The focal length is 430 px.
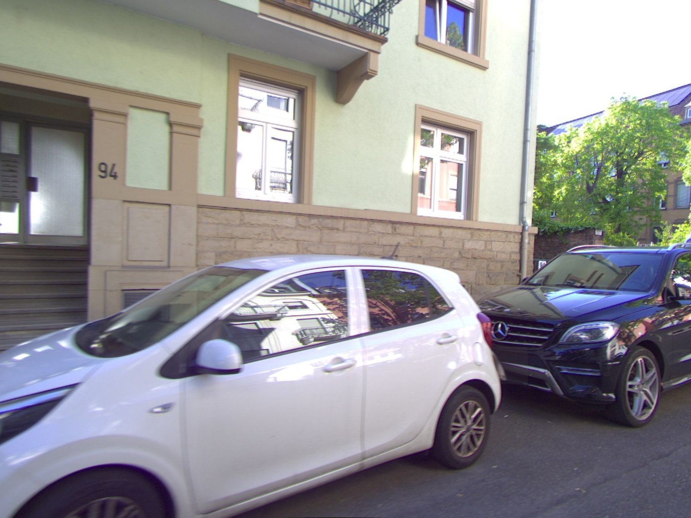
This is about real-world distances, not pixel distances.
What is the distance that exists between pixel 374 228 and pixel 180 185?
3.42 meters

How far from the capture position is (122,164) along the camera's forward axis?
18.2 ft

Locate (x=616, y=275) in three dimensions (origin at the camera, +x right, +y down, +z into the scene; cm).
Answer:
(432, 25, 685)

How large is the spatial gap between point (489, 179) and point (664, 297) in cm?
545

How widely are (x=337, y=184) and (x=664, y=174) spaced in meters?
51.6

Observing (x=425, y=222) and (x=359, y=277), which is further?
(x=425, y=222)

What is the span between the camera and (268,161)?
24.1ft

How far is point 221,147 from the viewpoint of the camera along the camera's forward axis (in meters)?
6.33

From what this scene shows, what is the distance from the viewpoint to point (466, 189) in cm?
915

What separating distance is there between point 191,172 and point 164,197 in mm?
520

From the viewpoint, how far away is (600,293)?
4390 mm

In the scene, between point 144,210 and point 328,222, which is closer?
point 144,210

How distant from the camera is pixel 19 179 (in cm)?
747

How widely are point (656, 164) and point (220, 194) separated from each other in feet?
145

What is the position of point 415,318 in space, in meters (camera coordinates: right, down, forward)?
(0.47, 0.39, 2.88)

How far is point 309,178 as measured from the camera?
7.11 m

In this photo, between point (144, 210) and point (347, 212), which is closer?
point (144, 210)

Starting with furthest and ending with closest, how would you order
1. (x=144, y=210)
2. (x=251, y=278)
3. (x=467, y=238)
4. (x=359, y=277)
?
(x=467, y=238) > (x=144, y=210) > (x=359, y=277) > (x=251, y=278)

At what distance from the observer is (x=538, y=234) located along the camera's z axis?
1287 centimetres

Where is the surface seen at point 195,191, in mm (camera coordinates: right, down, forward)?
(-2130, -921, 6018)

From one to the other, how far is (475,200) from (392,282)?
6846 millimetres

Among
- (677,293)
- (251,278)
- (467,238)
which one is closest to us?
(251,278)

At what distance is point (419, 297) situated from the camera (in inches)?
120
